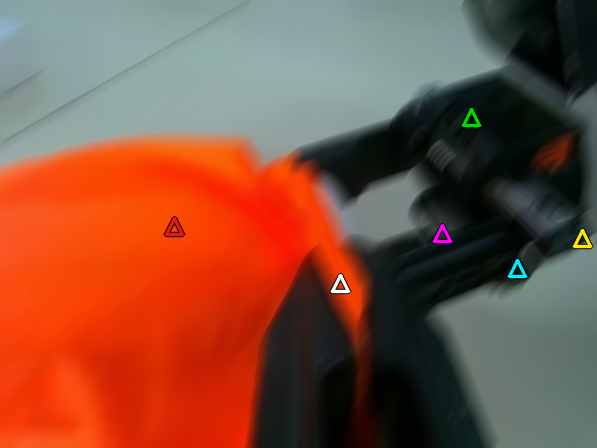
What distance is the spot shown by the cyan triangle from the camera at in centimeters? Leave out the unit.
11.5
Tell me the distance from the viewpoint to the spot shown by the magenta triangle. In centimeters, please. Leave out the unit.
14.0
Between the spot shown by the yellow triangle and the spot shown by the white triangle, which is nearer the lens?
spot shown by the white triangle
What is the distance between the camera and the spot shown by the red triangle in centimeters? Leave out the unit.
11.5
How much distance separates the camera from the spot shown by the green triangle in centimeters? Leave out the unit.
11.4
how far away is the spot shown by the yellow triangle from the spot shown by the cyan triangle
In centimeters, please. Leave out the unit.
2.1
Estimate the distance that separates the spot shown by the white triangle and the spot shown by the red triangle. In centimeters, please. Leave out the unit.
6.2
